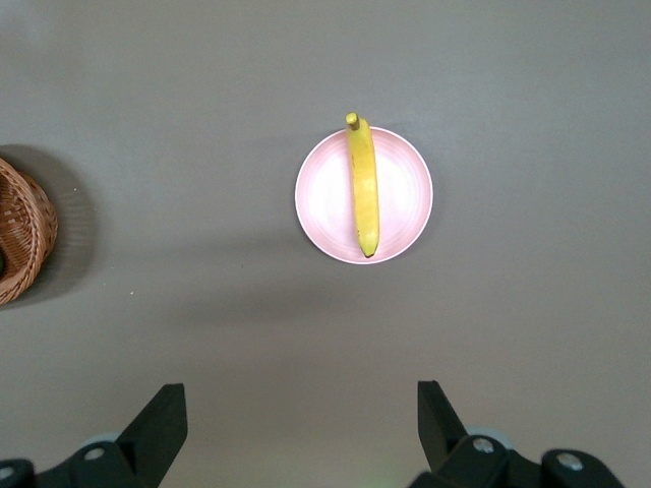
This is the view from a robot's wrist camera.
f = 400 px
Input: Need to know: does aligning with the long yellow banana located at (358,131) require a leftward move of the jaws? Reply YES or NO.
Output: NO
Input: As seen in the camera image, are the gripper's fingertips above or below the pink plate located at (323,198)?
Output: Below
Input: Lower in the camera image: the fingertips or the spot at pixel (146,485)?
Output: The spot at pixel (146,485)
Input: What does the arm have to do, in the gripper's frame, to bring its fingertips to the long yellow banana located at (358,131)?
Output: 5.3 centimetres to the right, 16.5 centimetres up, 35.9 centimetres forward
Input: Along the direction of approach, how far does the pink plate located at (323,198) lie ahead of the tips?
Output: Around 43.0 centimetres
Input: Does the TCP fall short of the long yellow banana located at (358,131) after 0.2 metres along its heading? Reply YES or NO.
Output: YES
